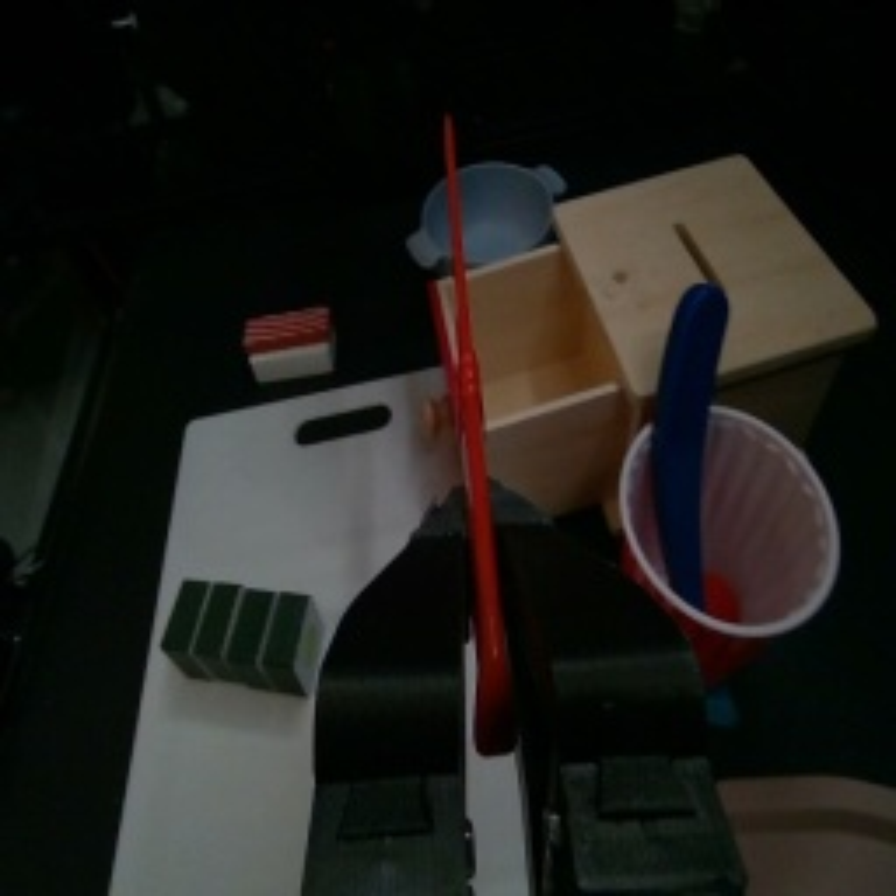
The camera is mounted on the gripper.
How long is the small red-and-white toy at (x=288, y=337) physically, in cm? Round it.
8 centimeters
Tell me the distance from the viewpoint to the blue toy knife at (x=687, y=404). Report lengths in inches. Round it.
11 inches
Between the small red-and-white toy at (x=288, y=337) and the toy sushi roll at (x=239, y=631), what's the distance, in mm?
211 millimeters
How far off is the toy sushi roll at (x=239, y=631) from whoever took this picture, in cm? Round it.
33 centimeters
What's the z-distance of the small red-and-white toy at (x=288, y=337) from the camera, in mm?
476 millimeters
